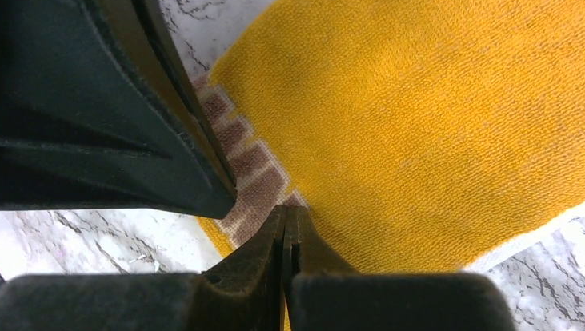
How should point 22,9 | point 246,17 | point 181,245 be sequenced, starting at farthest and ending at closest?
point 181,245, point 246,17, point 22,9

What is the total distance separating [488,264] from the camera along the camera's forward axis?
0.442 ft

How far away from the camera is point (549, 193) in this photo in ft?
0.398

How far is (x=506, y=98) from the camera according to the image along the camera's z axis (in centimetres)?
12.1

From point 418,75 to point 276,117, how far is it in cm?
5.7

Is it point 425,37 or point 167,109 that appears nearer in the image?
point 167,109

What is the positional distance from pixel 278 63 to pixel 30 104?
0.079 meters

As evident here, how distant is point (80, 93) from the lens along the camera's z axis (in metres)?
0.088

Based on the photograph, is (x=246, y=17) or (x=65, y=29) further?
(x=246, y=17)

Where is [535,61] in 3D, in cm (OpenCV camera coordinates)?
(8.5, -3.7, 11.8)

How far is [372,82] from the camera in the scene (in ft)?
0.434

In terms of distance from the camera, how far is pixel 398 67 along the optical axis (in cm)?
12.9

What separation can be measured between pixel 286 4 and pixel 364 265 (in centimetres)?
10.7

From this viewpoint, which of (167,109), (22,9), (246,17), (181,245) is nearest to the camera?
(22,9)

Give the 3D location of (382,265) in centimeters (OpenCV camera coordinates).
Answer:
(3.7, 4.1, 13.9)

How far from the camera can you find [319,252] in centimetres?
9.1

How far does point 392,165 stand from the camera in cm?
13.4

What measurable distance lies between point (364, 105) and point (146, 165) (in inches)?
3.19

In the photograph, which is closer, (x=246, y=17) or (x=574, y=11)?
(x=574, y=11)

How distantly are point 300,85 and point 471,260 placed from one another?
0.095 m

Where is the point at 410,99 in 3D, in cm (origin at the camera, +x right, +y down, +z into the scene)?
(4.5, -2.5, 13.0)

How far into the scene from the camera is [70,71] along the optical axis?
83 millimetres
